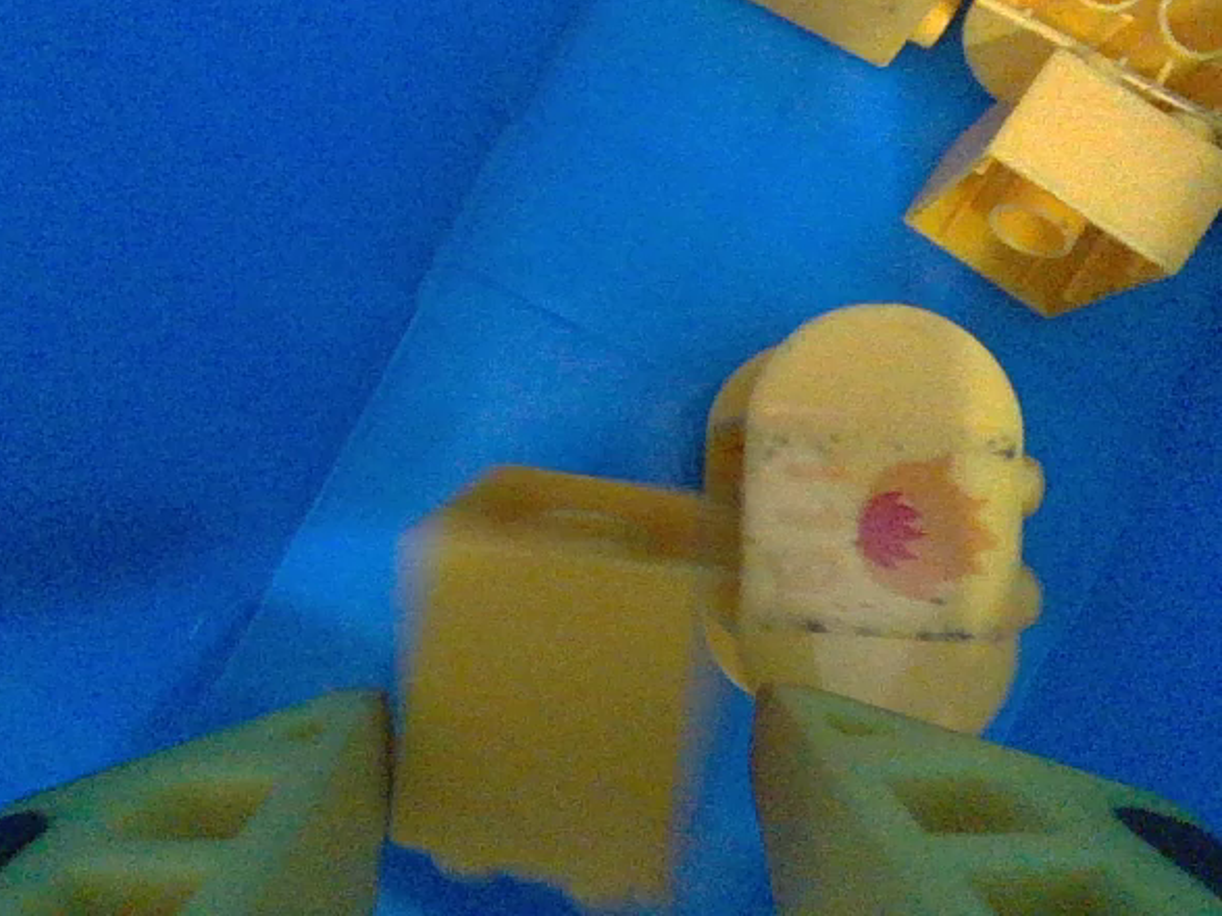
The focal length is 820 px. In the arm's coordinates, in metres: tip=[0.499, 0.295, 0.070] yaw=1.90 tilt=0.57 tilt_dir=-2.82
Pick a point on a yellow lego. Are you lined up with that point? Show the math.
Yellow lego: at (552, 702)
Going straight down, the gripper lands at: (571, 727)
Gap right in the picture ≈ -0.002 m
Gap up in the picture ≈ 0.004 m
Picture right, in the arm's axes = (cos(yaw), sin(yaw)) = (cos(1.90), sin(1.90)) = (-0.323, 0.946)
Picture up, in the arm's axes = (-sin(yaw), cos(yaw)) = (-0.946, -0.323)
Move = gap right × picture right + gap up × picture up = -0.002 × (-0.323, 0.946) + 0.004 × (-0.946, -0.323) = (-0.003, -0.003) m
Target = tip + move = (0.499, 0.295) + (-0.003, -0.003) = (0.496, 0.292) m
Distance to move = √((-0.003)² + (-0.003)²) = 0.004 m
Lined up (within 0.02 m)? 0.004 < 0.02, so yes
